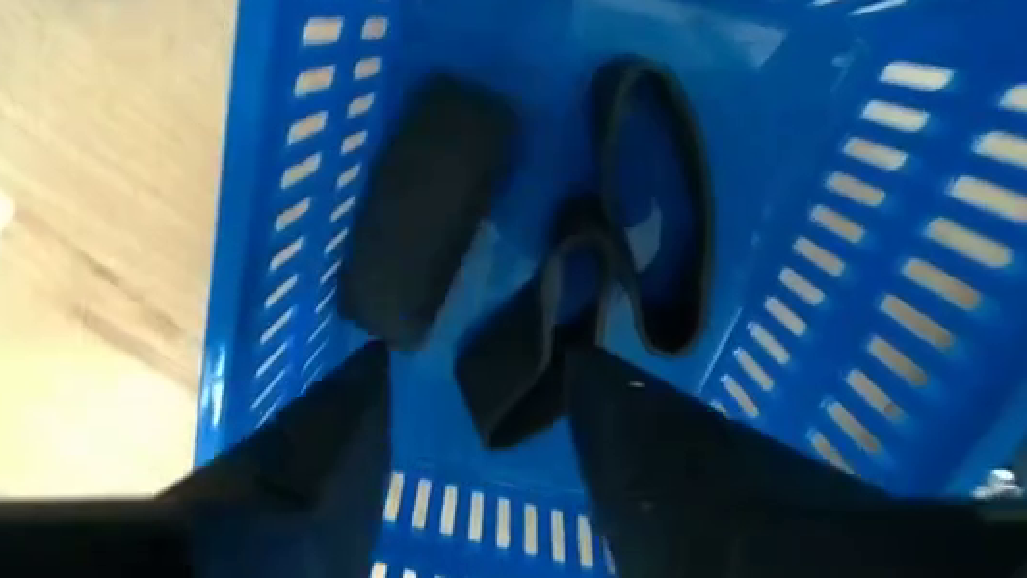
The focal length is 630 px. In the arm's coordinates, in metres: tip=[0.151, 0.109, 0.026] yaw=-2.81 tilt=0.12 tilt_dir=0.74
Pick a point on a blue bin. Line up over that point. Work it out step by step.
Blue bin: at (893, 209)
Where the gripper would land: (492, 279)
Gap right in the image ≈ 0.068 m
Gap up in the image ≈ 0.026 m
Image right, in the arm's axes = (cos(yaw), sin(yaw)) = (cos(-2.81), sin(-2.81)) = (-0.946, -0.326)
Image up, in the arm's axes = (-sin(yaw), cos(yaw)) = (0.326, -0.946)
Move = gap right × image right + gap up × image up = 0.068 × (-0.946, -0.326) + 0.026 × (0.326, -0.946) = (-0.056, -0.047) m
Target = tip + move = (0.151, 0.109) + (-0.056, -0.047) = (0.095, 0.062) m
Distance to move = √((-0.056)² + (-0.047)²) = 0.073 m
Lined up to begin with (within 0.02 m)? 0.073 ≥ 0.02, so no
